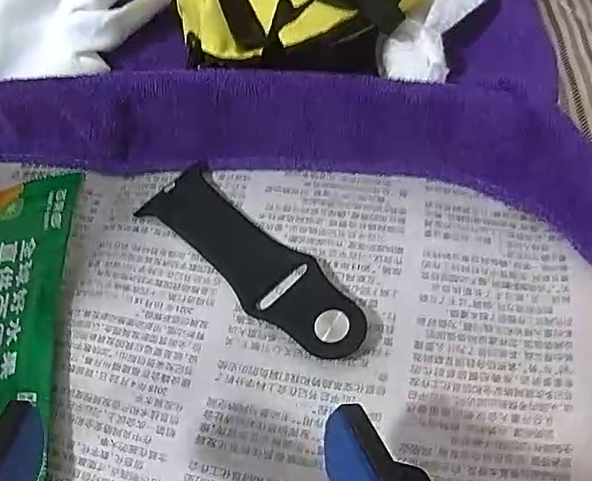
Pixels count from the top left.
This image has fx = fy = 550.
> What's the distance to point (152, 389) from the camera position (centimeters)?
Approximately 15.7 centimeters.
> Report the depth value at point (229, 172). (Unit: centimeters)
Approximately 20.3 centimeters.
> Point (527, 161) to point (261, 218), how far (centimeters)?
Approximately 9.4 centimeters.
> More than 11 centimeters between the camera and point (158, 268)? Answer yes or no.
Yes.
